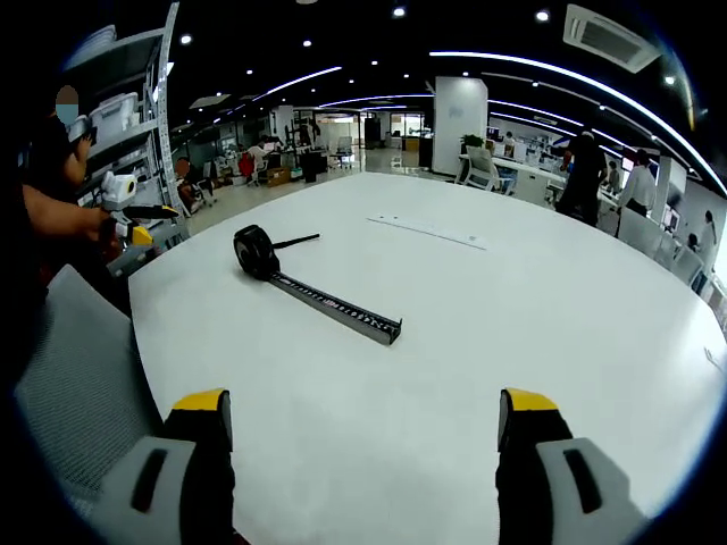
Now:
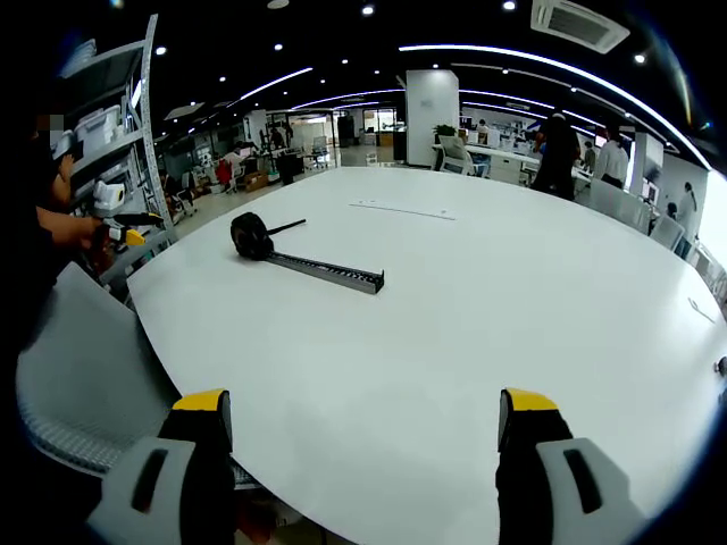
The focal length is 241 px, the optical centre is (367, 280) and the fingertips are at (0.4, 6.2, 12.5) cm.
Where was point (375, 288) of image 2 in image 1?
[389, 339]
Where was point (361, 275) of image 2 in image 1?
[375, 320]
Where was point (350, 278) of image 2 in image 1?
[362, 322]
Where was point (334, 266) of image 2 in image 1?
[345, 303]
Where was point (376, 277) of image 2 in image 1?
[392, 325]
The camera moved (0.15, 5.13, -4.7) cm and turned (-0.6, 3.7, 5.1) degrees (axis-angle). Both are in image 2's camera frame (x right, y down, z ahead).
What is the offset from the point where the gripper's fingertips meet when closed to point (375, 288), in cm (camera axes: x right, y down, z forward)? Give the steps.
Same point in image 1: (389, 339)
Lens distortion: small
Corrected for the turn = (389, 339) rotated by (0.6, -3.7, -5.1) degrees = (378, 335)
Disparity in y = 335 − 288 = 47 px
Pixels from centre = 335 − 280 = 55 px
Depth = (focal length × move down − pixels from centre × move ahead) / disparity = (241 × 5.13 − 55 × (-4.7)) / 47 = (1236.33 − (-258.5)) / 47 = 1494.83 / 47 = 31.8 cm
Right of the camera = (x − centre x) × depth / focal length = (375 − 367) × 31.8 / 241 = 1.1 cm
Down from the camera = (y − centre y) × depth / focal length = (288 − 280) × 31.8 / 241 = 1.1 cm
From the fingertips = (right, down, depth) − fingertips = (1.1, 1.1, 31.8) − (0.4, 6.2, 12.5) = (0.7, -5.1, 19.3) cm
Between the fingers? no
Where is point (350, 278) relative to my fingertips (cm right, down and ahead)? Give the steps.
Same point in image 1: (362, 322)
Lens distortion: small
Corrected for the turn = (362, 322) rotated by (0.6, -3.7, -5.1) degrees = (350, 320)
Disparity in y = 320 − 278 = 42 px
Pixels from centre = 320 − 280 = 40 px
Depth = (focal length × move down − pixels from centre × move ahead) / disparity = (241 × 5.13 − 40 × (-4.7)) / 42 = (1236.33 − (-188)) / 42 = 1424.33 / 42 = 33.9 cm
Right of the camera = (x − centre x) × depth / focal length = (350 − 367) × 33.9 / 241 = -2.4 cm
Down from the camera = (y − centre y) × depth / focal length = (278 − 280) × 33.9 / 241 = -0.3 cm
From the fingertips = (right, down, depth) − fingertips = (-2.4, -0.3, 33.9) − (0.4, 6.2, 12.5) = (-2.8, -6.5, 21.4) cm
Between the fingers? no
